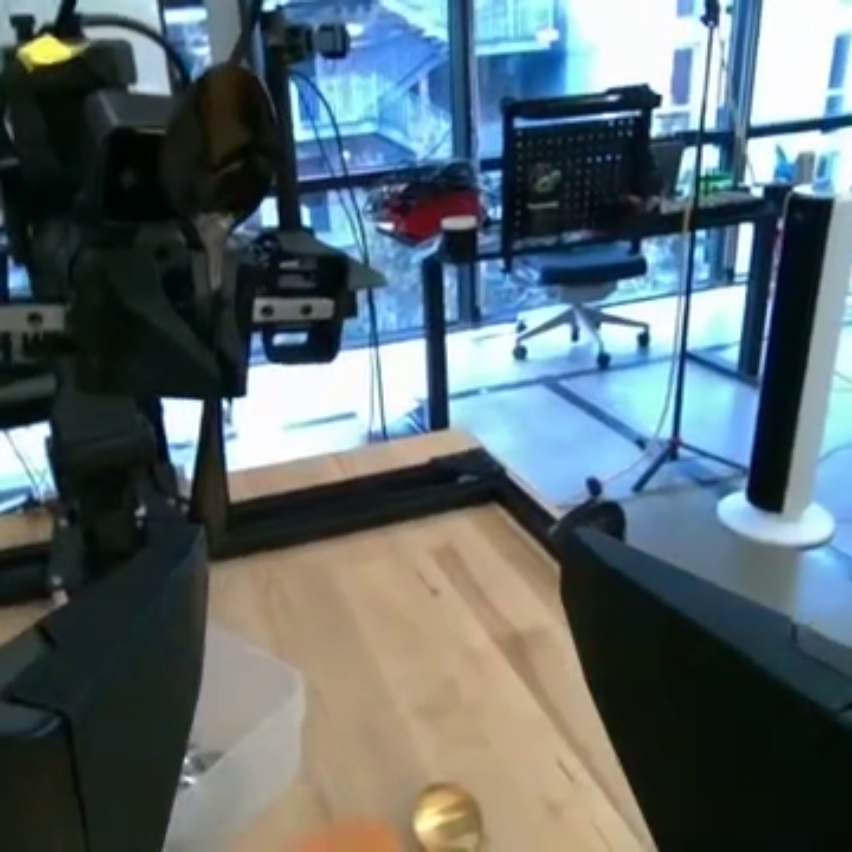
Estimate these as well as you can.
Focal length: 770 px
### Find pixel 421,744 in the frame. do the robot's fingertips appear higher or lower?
higher

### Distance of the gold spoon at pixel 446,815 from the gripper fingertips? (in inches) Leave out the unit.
14.5

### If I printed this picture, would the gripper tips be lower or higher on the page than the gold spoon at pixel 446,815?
higher

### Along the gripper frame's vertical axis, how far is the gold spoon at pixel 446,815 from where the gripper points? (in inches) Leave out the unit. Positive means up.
-11.4

